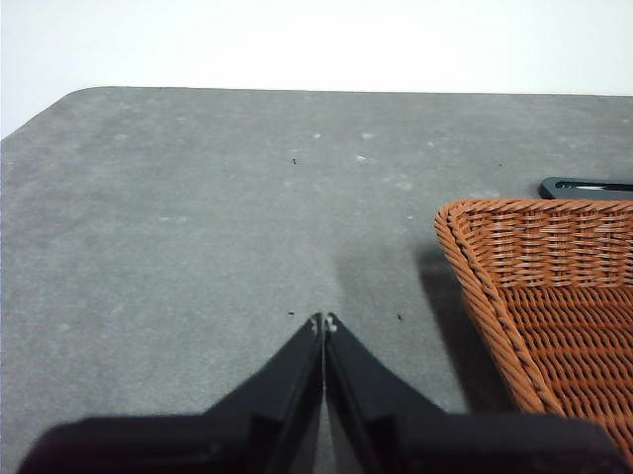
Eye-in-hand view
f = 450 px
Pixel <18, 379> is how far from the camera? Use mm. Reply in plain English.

Looks like 254 mm.

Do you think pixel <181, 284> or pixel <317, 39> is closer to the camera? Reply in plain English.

The nearer one is pixel <181, 284>.

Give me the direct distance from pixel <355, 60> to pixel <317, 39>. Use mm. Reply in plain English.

Best guess: 66 mm.

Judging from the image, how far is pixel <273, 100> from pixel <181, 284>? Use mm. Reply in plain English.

~435 mm

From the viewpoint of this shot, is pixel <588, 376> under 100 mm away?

no

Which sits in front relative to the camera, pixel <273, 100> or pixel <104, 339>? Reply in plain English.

Should be pixel <104, 339>.

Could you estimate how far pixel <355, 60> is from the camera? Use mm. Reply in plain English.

701 mm from the camera.

